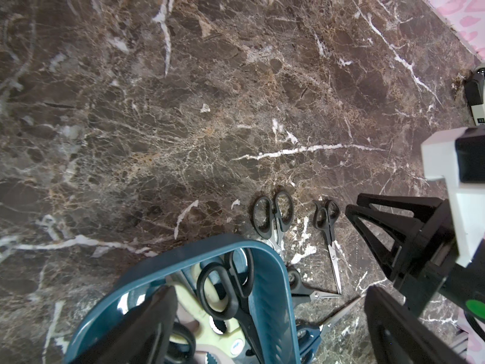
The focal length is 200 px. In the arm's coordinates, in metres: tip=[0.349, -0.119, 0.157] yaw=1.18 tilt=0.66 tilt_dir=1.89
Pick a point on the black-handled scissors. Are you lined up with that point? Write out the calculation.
Black-handled scissors: pixel (237, 310)
Where the gripper would land, going straight down: (220, 244)
Gap right in the picture ≈ 0.029 m
Gap up in the picture ≈ -0.084 m
Picture right, in the arm's axes = (cos(yaw), sin(yaw)) = (cos(1.18), sin(1.18)) = (0.381, 0.925)
Picture up, in the arm's axes = (-sin(yaw), cos(yaw)) = (-0.925, 0.381)
Move = gap right · picture right + gap up · picture up = 0.029 · (0.381, 0.925) + (-0.084) · (-0.925, 0.381) = (0.089, -0.005) m
Goal = tip + move = (0.349, -0.119) + (0.089, -0.005) = (0.438, -0.124) m
Distance to move = √(0.089² + (-0.005)²) = 0.089 m
Lined up (within 0.02 m)? 0.089 ≥ 0.02, so no
